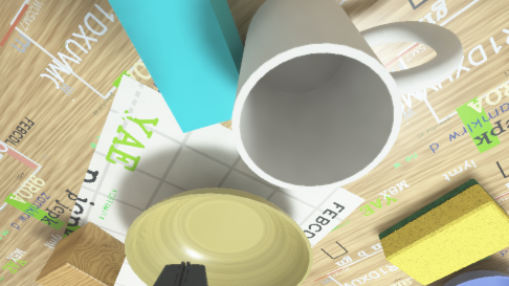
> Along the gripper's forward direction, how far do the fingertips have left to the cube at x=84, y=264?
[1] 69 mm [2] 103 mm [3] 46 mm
[2] 103 mm
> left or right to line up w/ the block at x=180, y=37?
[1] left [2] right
[1] left
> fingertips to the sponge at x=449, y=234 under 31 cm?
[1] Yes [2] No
[1] Yes
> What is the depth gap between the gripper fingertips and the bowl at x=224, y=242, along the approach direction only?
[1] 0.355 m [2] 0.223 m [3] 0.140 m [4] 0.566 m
[3] 0.140 m
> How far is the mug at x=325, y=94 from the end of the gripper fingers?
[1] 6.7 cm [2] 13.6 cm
[2] 13.6 cm
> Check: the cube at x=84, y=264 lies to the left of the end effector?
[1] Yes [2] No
[1] Yes
